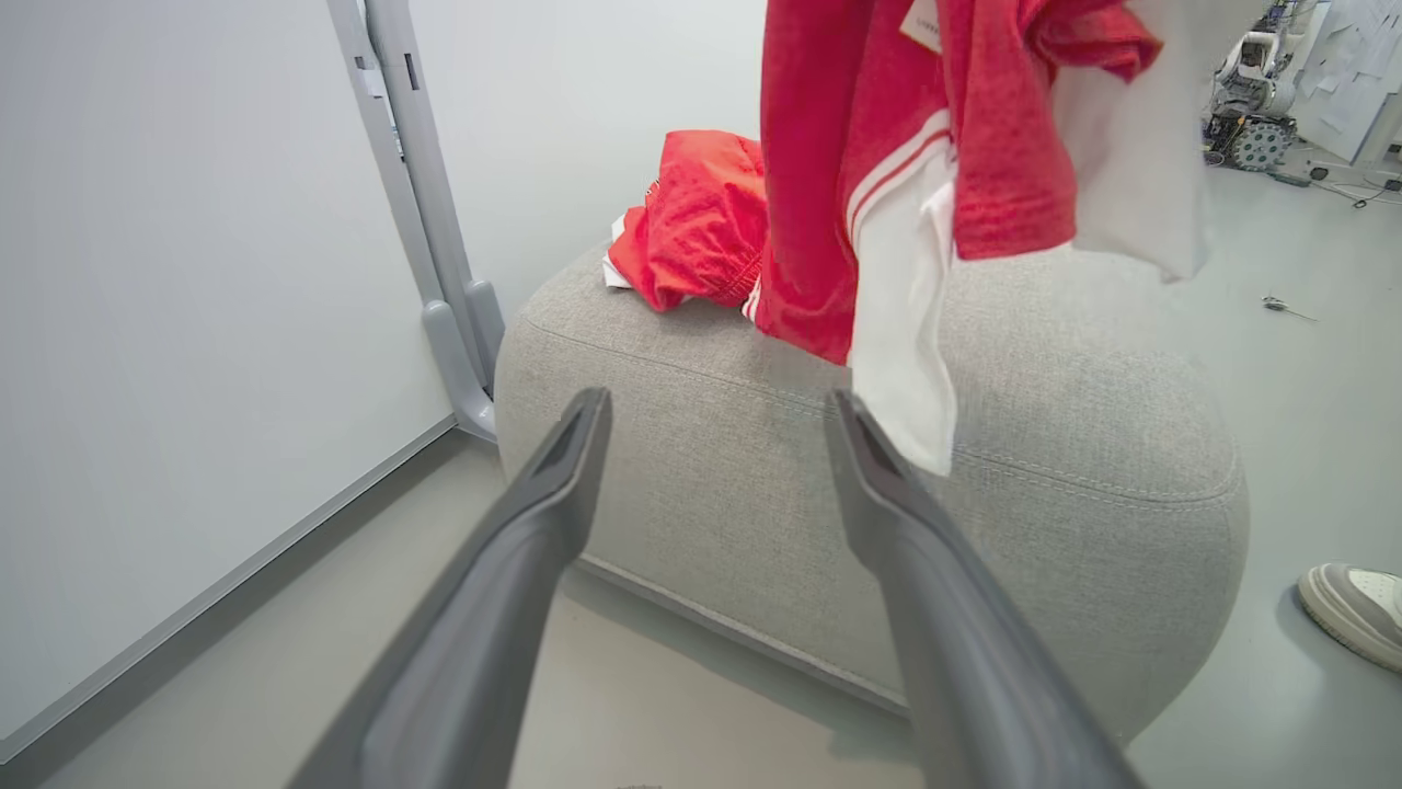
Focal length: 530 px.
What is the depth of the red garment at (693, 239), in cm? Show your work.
Physical span ≈ 13.3 cm
Endpoints: (661, 311), (740, 137)
Span in pixels = √((740 − 661)² + (311 − 137)²) = 191 px
Depth = focal length × physical span ÷ span in pixels = 530 × 13.3 ÷ 191 = 36.9 cm
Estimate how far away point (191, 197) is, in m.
0.42
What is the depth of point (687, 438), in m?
0.37
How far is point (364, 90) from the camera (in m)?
0.52
